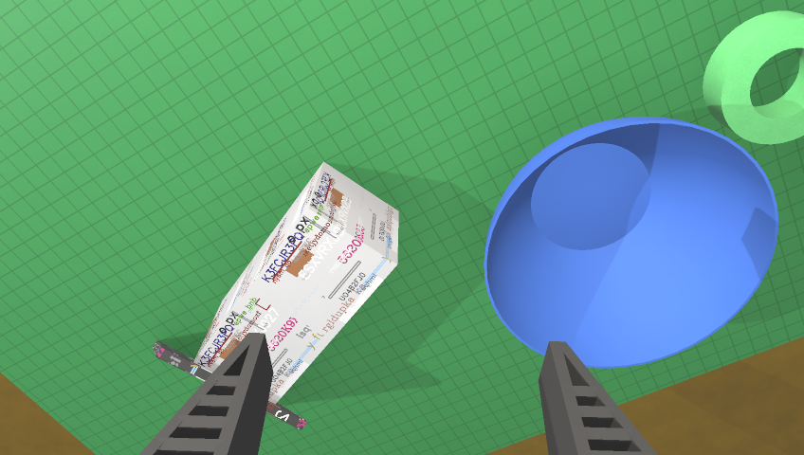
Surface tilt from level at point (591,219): 0°
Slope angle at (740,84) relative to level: 0°
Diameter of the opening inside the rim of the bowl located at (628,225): 4.8 in
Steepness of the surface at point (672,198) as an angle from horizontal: 54°
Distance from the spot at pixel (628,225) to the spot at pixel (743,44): 4.0 in
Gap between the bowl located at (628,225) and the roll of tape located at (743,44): 0.9 in
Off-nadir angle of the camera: 29°
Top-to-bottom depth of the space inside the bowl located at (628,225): 2.3 in
